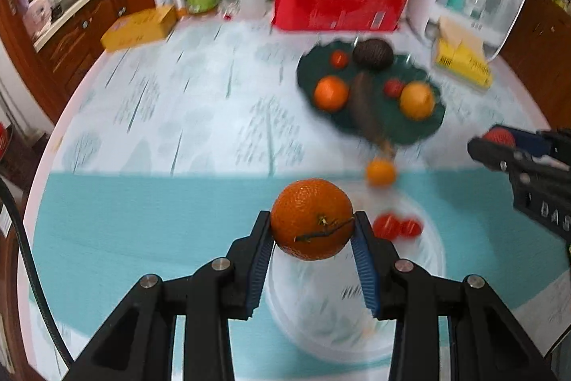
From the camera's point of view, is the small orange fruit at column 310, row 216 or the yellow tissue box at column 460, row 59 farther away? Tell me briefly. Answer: I think the yellow tissue box.
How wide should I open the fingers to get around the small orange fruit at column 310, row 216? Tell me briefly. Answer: Best guess: 3.8 cm.
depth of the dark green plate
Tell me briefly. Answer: 32.3 cm from the camera.
